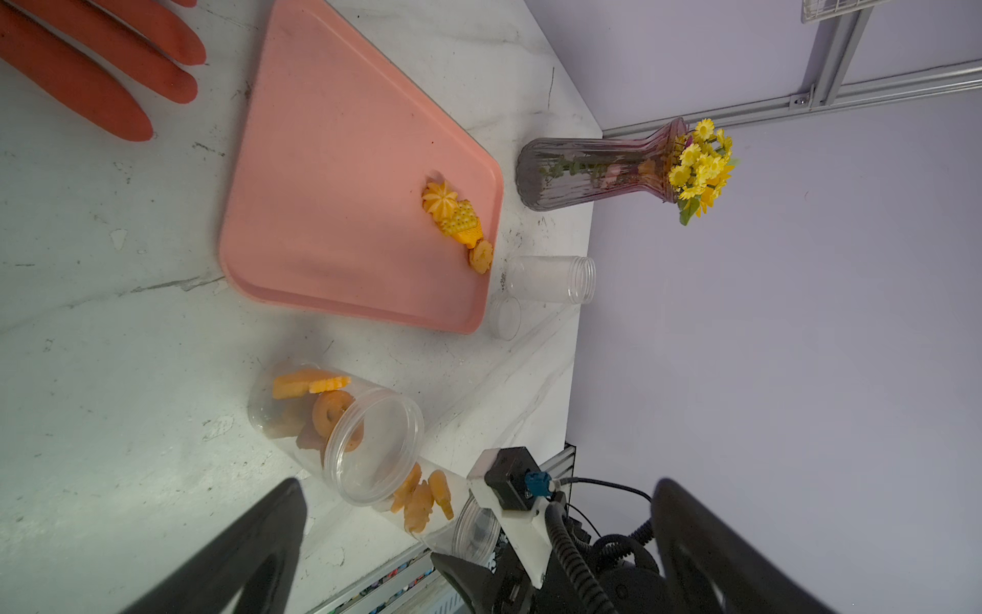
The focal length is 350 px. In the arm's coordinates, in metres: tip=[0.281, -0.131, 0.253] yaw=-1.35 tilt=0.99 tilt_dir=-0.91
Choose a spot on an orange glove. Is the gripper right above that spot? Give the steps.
Orange glove: pixel (100, 92)
Where the gripper would land: (202, 360)
Gap right in the image ≈ -0.038 m
Gap up in the image ≈ 0.144 m
Image right, in the arm's axes = (cos(yaw), sin(yaw)) = (cos(-1.35), sin(-1.35)) = (0.219, -0.976)
Image up, in the arm's axes = (-sin(yaw), cos(yaw)) = (0.976, 0.219)
Move = gap right * image right + gap up * image up = -0.038 * (0.219, -0.976) + 0.144 * (0.976, 0.219) = (0.132, 0.069) m
Target = tip + move = (0.281, -0.131) + (0.132, 0.069) = (0.413, -0.062) m
Length of the move = sqrt(0.132^2 + 0.069^2) = 0.149 m
Lined up (within 0.02 m)? 0.149 >= 0.02, so no
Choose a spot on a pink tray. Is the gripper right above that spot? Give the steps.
Pink tray: pixel (332, 239)
Where the gripper would land: (202, 360)
Gap right in the image ≈ 0.095 m
Gap up in the image ≈ 0.081 m
Image right, in the arm's axes = (cos(yaw), sin(yaw)) = (cos(-1.35), sin(-1.35)) = (0.219, -0.976)
Image up, in the arm's axes = (-sin(yaw), cos(yaw)) = (0.976, 0.219)
Move = gap right * image right + gap up * image up = 0.095 * (0.219, -0.976) + 0.081 * (0.976, 0.219) = (0.100, -0.075) m
Target = tip + move = (0.281, -0.131) + (0.100, -0.075) = (0.381, -0.206) m
Length of the move = sqrt(0.100^2 + (-0.075)^2) = 0.125 m
Lined up (within 0.02 m)? 0.125 >= 0.02, so no
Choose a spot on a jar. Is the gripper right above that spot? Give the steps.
Jar: pixel (349, 431)
Where the gripper would land: (202, 360)
Gap right in the image ≈ 0.035 m
Gap up in the image ≈ -0.027 m
Image right, in the arm's axes = (cos(yaw), sin(yaw)) = (cos(-1.35), sin(-1.35)) = (0.219, -0.976)
Image up, in the arm's axes = (-sin(yaw), cos(yaw)) = (0.976, 0.219)
Move = gap right * image right + gap up * image up = 0.035 * (0.219, -0.976) + (-0.027) * (0.976, 0.219) = (-0.019, -0.040) m
Target = tip + move = (0.281, -0.131) + (-0.019, -0.040) = (0.262, -0.171) m
Length of the move = sqrt((-0.019)^2 + (-0.040)^2) = 0.044 m
Lined up (within 0.02 m)? 0.044 >= 0.02, so no
